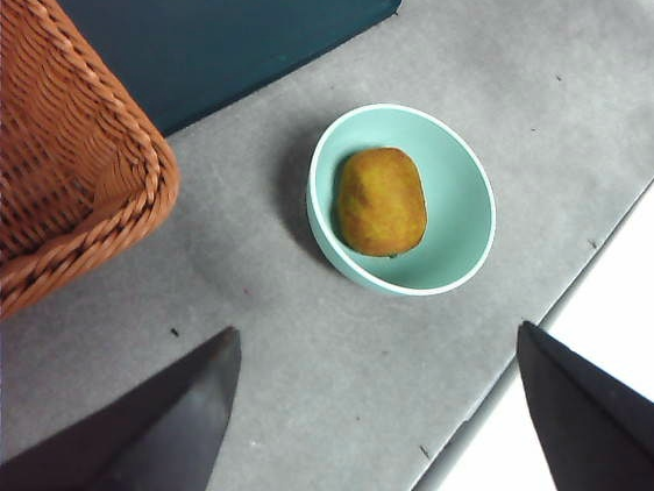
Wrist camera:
Suppose the image is cut in two down the middle and only the left piece is saved. Is the part of the brown wicker basket near (89, 171) in the saved piece? Answer: yes
After the wrist spins the camera 360 degrees about its viewing axis, where does the teal-green bowl near (450, 253) appear, right or left? Answer: right
